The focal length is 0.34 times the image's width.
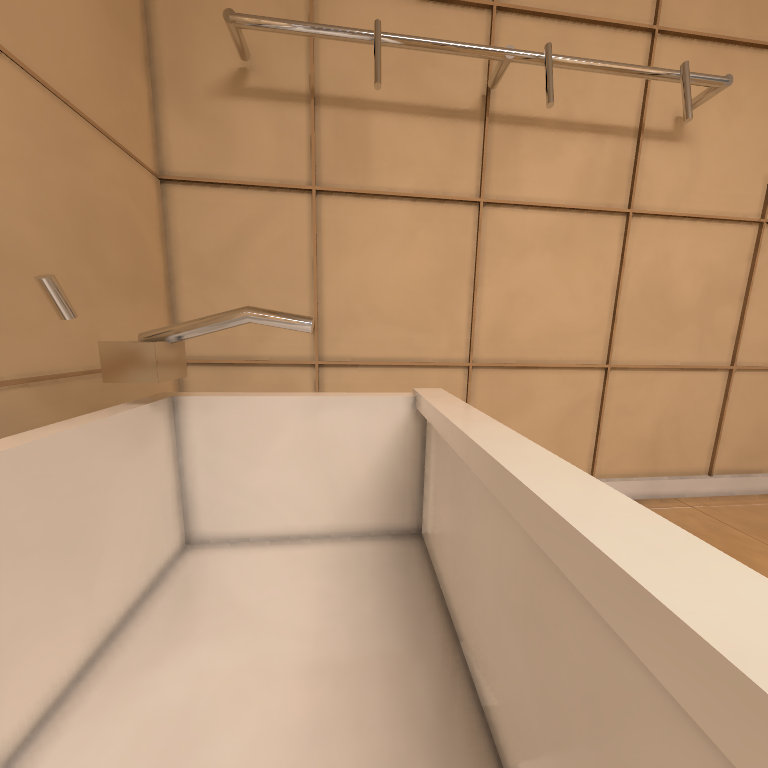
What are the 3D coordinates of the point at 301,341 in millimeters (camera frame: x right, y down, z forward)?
(-308, -159, 1087)

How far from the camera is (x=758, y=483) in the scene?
137.1 cm

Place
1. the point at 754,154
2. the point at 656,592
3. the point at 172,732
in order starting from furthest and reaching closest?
1. the point at 754,154
2. the point at 172,732
3. the point at 656,592

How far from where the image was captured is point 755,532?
1.100 m

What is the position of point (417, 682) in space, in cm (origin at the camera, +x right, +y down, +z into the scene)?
(5.3, 47.2, 46.0)

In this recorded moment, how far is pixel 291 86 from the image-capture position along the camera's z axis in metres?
0.957

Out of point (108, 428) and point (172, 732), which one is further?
point (108, 428)

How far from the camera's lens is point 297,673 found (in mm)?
469

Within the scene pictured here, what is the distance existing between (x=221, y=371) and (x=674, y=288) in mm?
1840

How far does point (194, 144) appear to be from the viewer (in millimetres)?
955

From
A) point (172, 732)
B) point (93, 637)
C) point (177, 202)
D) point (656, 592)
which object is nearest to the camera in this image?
point (656, 592)

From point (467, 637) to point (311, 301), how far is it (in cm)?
101.5

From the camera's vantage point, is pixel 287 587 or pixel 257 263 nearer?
pixel 287 587

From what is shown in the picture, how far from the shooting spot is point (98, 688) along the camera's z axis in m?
0.444

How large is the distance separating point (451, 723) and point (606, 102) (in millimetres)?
1793

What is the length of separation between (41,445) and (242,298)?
0.751 metres

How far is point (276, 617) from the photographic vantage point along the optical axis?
56.2cm

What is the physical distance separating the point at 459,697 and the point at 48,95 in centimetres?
136.5

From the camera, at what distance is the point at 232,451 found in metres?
0.725

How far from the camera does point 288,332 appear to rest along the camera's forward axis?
1077 mm

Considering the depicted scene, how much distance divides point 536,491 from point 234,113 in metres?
1.353

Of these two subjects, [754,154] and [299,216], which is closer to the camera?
[299,216]

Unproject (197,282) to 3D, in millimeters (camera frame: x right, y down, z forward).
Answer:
(-653, -355, 1020)
